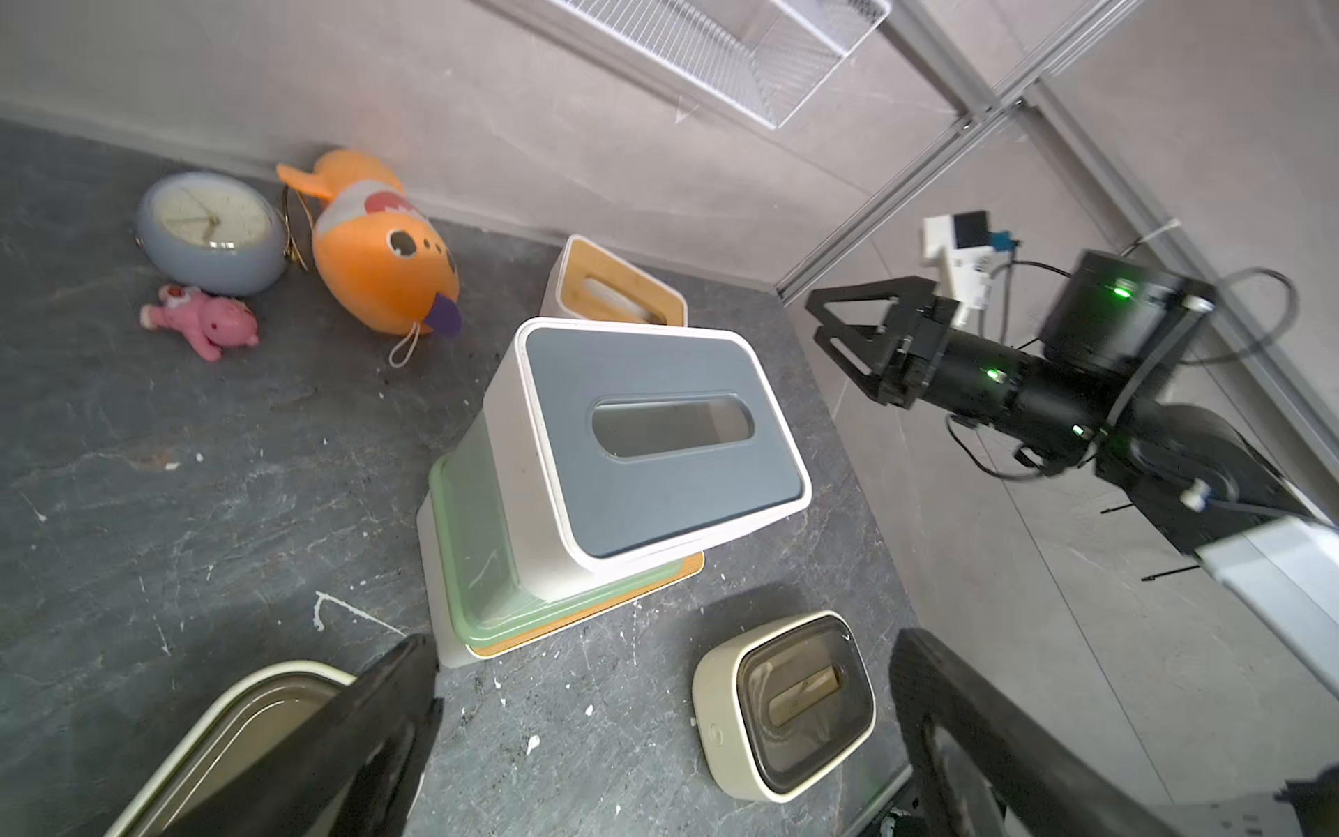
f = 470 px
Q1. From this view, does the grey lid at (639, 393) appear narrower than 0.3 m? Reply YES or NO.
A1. YES

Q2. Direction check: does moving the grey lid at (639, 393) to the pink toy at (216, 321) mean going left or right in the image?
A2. left

